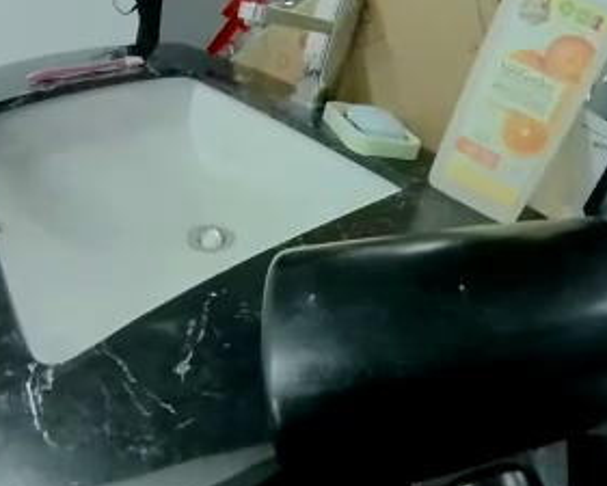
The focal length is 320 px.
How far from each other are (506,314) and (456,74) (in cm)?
35.2

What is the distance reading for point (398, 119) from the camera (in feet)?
1.338

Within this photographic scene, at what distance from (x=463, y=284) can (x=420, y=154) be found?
0.339m

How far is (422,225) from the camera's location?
243mm

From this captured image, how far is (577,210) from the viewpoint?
669mm

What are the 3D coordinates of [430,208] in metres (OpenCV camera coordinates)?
(0.106, -0.032, 0.268)

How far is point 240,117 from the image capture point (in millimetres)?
457

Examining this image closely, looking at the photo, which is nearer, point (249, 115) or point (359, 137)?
point (359, 137)

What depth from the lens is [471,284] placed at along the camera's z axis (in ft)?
0.210

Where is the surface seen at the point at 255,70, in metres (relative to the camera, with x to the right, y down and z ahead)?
(-0.097, -0.297, 0.582)

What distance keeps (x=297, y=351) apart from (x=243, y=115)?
437mm

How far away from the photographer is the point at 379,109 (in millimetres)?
401

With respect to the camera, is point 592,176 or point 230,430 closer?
point 230,430

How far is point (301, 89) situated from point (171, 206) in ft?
0.754

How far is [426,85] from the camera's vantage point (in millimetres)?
357

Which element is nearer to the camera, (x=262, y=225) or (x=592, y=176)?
(x=262, y=225)

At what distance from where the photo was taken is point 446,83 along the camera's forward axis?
0.335 meters

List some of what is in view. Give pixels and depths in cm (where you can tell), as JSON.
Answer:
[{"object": "small pale soap dish", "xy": [372, 130], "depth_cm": 35.4}, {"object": "black hair dryer", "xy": [471, 335], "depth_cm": 6.0}, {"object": "orange label", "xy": [523, 85], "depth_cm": 20.6}, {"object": "black marbled sink counter", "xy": [111, 374]}, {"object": "brown cardboard box", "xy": [426, 9], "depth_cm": 31.9}]
